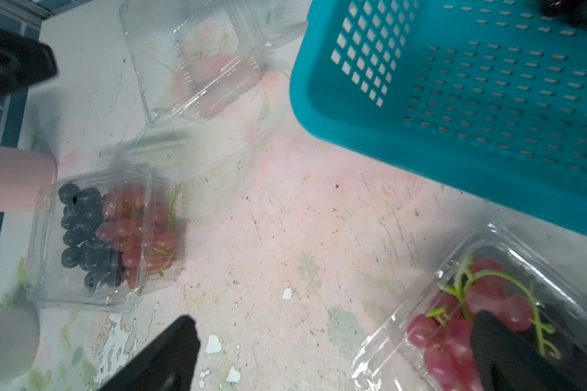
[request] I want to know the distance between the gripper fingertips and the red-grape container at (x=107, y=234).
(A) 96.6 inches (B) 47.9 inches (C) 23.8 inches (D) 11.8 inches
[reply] (D) 11.8 inches
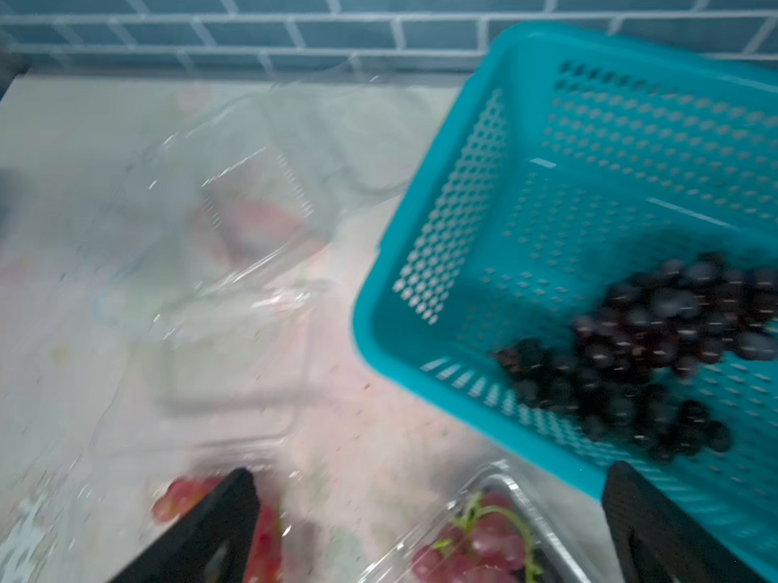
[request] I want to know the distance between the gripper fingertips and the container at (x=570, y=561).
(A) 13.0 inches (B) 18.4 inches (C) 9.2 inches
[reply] (C) 9.2 inches
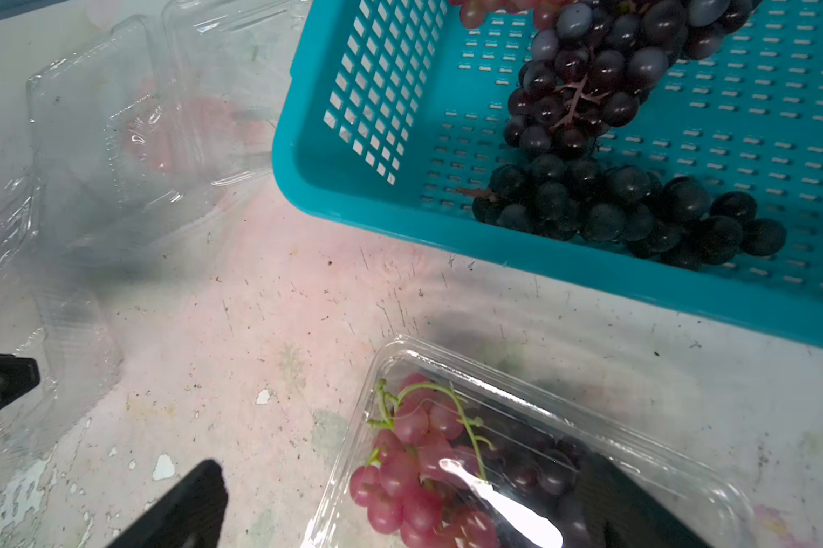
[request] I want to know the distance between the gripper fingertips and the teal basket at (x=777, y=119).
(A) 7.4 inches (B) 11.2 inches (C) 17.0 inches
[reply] (B) 11.2 inches
